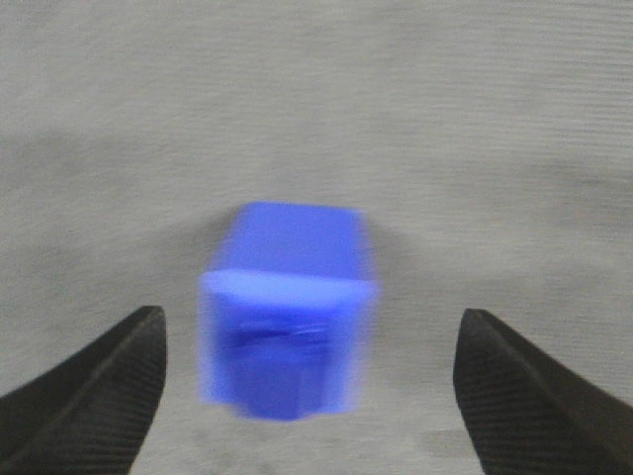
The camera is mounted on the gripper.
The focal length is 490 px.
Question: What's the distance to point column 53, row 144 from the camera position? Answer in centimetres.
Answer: Approximately 20.5 centimetres

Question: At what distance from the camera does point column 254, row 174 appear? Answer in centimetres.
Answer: Approximately 20.2 centimetres

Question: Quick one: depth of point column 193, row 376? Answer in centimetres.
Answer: Approximately 23.5 centimetres

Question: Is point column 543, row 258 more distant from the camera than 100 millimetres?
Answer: Yep

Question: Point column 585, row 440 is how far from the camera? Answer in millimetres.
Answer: Approximately 69 millimetres

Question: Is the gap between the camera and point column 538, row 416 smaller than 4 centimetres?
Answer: Nope

